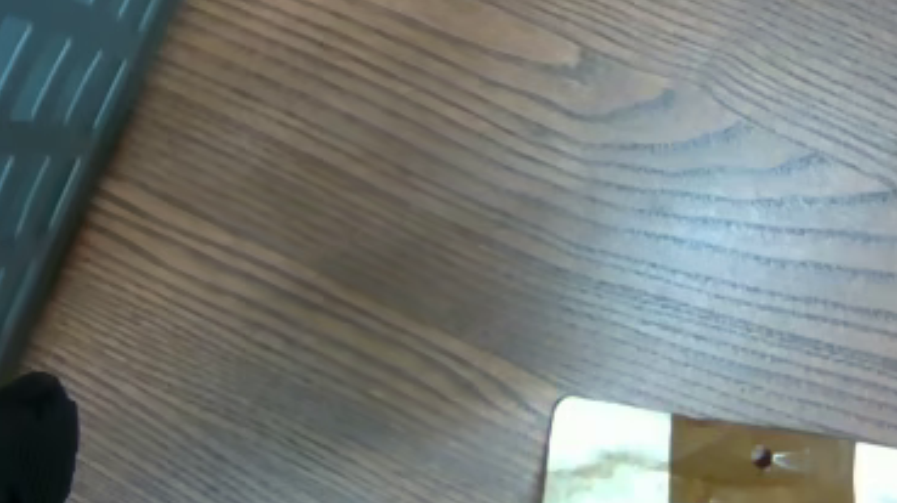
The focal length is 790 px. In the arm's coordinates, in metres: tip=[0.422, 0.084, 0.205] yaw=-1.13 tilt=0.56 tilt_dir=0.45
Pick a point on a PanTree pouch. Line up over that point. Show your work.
PanTree pouch: pixel (681, 494)
Going straight down, the gripper lands at: (480, 285)
Error right in the picture: about 0.073 m
Error up in the picture: about -0.073 m
Picture right, in the arm's axes = (cos(yaw), sin(yaw)) = (cos(-1.13), sin(-1.13)) = (0.427, -0.904)
Picture up, in the arm's axes = (-sin(yaw), cos(yaw)) = (0.904, 0.427)
Move = error right * picture right + error up * picture up = 0.073 * (0.427, -0.904) + (-0.073) * (0.904, 0.427) = (-0.035, -0.097) m
Goal = tip + move = (0.422, 0.084) + (-0.035, -0.097) = (0.387, -0.013) m
Length of the move = sqrt((-0.035)^2 + (-0.097)^2) = 0.103 m
Lined up already (within 0.02 m)? 0.103 >= 0.02, so no
